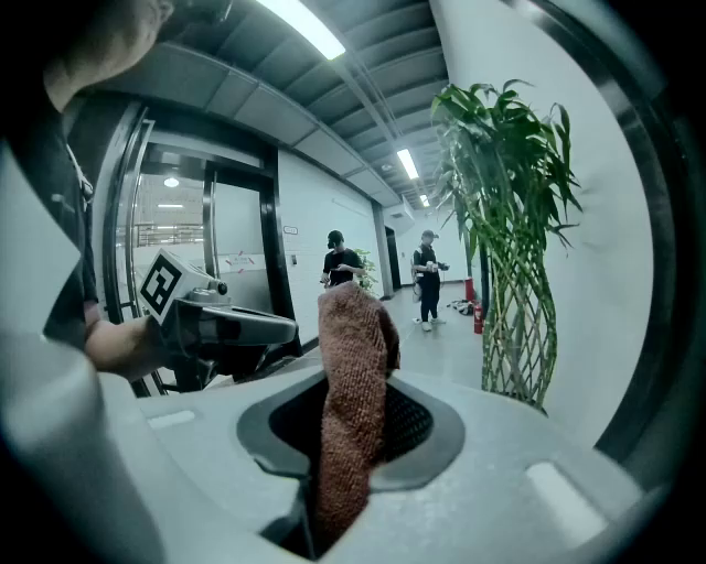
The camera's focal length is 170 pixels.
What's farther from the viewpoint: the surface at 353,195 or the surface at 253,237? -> the surface at 353,195
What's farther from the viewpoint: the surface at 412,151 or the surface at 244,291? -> the surface at 412,151
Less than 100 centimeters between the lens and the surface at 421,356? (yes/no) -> no
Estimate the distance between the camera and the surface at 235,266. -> 176 centimeters
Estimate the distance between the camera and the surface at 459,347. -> 191 centimeters
